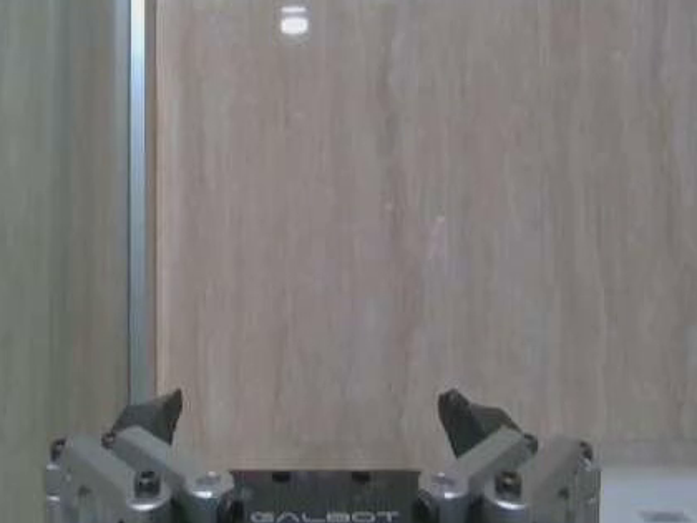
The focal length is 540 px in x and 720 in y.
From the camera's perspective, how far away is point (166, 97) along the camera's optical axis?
2.626 feet

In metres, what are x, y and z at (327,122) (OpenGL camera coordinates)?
(-0.036, 0.159, -0.815)

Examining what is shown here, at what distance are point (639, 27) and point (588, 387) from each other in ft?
1.350

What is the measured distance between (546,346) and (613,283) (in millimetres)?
118

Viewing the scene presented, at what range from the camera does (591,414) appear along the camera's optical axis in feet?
2.645

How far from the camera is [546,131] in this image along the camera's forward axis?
2.732 feet

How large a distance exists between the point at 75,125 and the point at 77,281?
0.135 meters

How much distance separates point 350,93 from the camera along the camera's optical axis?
82.0cm

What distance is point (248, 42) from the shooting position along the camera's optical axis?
32.06 inches

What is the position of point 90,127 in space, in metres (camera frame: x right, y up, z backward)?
(-0.320, 0.125, -0.630)

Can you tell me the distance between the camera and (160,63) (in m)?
0.803

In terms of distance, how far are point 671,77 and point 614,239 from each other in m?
0.204

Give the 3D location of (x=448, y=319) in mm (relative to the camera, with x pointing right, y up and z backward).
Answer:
(140, -62, -807)

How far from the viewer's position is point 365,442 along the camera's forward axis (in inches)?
30.72

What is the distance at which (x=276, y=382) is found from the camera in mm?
778

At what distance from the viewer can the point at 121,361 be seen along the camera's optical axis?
0.720 metres

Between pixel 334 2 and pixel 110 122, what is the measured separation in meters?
0.363

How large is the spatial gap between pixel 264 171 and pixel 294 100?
0.309 ft
